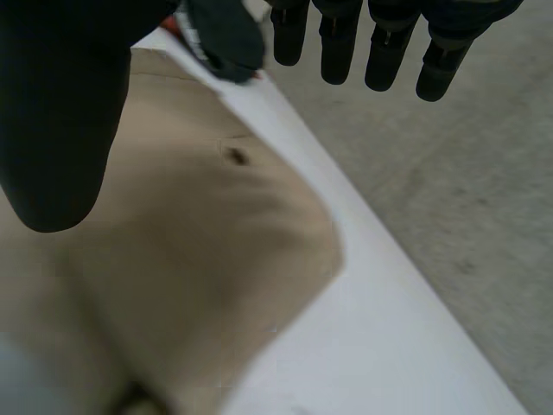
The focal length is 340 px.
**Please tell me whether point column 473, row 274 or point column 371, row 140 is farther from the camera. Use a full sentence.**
Depth comparison of point column 473, row 274 and point column 371, row 140: the farther is point column 371, row 140.

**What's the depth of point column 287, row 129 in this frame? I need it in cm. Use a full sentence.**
The camera sees point column 287, row 129 at a depth of 64.7 cm.

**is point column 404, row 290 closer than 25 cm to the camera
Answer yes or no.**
No.

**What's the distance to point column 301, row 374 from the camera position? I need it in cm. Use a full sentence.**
Point column 301, row 374 appears at a camera distance of 22.7 cm.

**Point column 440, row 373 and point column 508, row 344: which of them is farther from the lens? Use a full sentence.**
Out of point column 440, row 373 and point column 508, row 344, the one further from the camera is point column 508, row 344.

